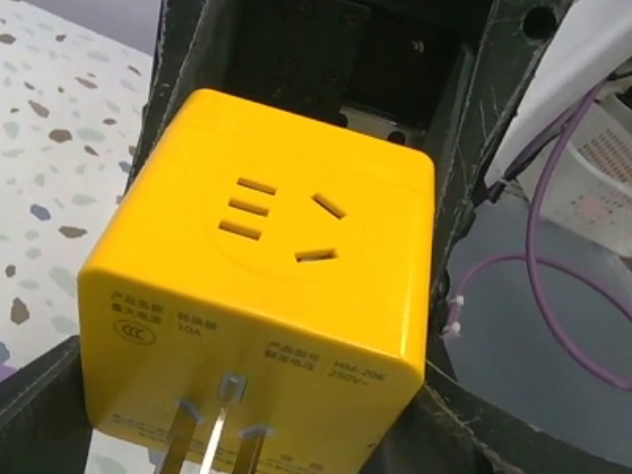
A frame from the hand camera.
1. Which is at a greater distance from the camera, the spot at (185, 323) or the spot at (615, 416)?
I think the spot at (615, 416).
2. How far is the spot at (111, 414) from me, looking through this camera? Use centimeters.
About 12.5 centimetres from the camera.
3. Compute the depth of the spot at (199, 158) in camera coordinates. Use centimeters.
Somewhere near 12.0 centimetres.
